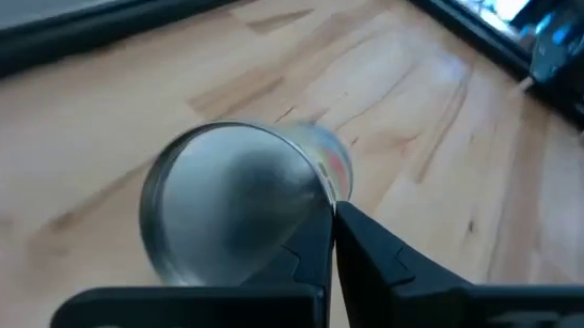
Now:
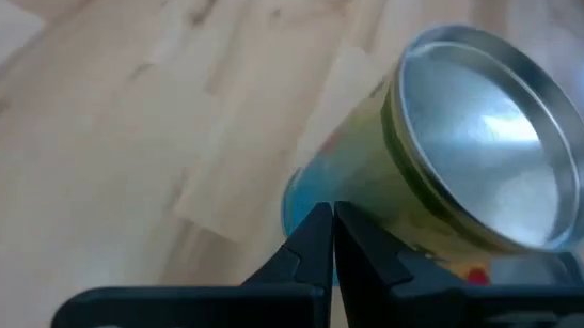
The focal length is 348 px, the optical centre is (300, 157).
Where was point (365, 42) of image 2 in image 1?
[418, 175]
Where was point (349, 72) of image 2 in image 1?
[403, 196]
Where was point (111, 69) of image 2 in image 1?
hidden
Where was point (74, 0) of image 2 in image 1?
[223, 110]
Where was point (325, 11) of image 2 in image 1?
[390, 146]
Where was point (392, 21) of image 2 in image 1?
[442, 163]
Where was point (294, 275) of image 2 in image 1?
on the gripper
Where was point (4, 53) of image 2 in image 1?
[176, 137]
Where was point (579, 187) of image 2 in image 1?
hidden
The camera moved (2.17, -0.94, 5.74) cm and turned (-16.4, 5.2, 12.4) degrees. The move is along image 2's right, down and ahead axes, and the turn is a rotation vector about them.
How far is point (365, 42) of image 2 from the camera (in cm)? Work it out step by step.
Match in image 1: (418, 175)
Lens distortion: small
Corrected for the turn = (418, 175) rotated by (16.4, -5.2, -12.4) degrees = (378, 52)
Shift in x = 378 − 365 = 13 px
Pixels from centre = 378 − 300 = 78 px
Depth = (focal length × move right − pixels from centre × move ahead) ÷ shift = (348 × 2.17 − 78 × 5.74) ÷ 13 = (755.16 − 447.72) ÷ 13 = 307.44 ÷ 13 = 23.6 cm
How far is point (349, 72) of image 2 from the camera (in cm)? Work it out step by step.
Match in image 1: (403, 196)
Lens distortion: small
Corrected for the turn = (403, 196) rotated by (16.4, -5.2, -12.4) degrees = (366, 77)
Shift in x = 366 − 349 = 17 px
Pixels from centre = 366 − 300 = 66 px
Depth = (focal length × move right − pixels from centre × move ahead) ÷ shift = (348 × 2.17 − 66 × 5.74) ÷ 17 = (755.16 − 378.84) ÷ 17 = 376.32 ÷ 17 = 22.1 cm
